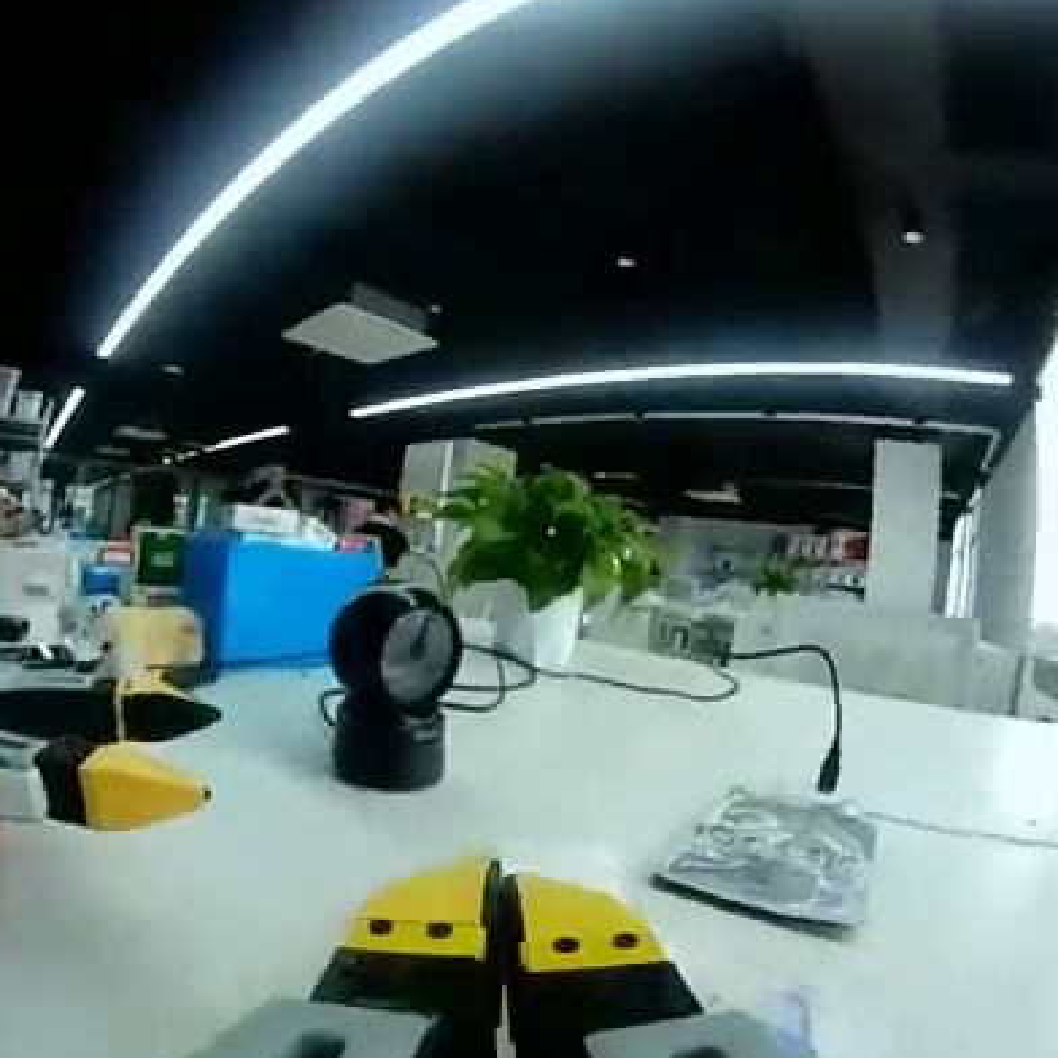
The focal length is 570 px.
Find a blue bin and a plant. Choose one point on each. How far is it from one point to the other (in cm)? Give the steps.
Blue bin: at (265, 600), depth ~ 61.1 cm
Plant: at (554, 535), depth ~ 83.2 cm
Difference across the image ~ 35.2 cm
Depth difference = 83.2 - 61.1 = 22.1 cm
Distance = sqrt(difference across the image**2 + depth difference**2) = sqrt(35.2**2 + 22.1**2) = 41.6 cm
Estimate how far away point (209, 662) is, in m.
0.569
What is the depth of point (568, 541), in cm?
82.9
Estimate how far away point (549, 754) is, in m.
0.475
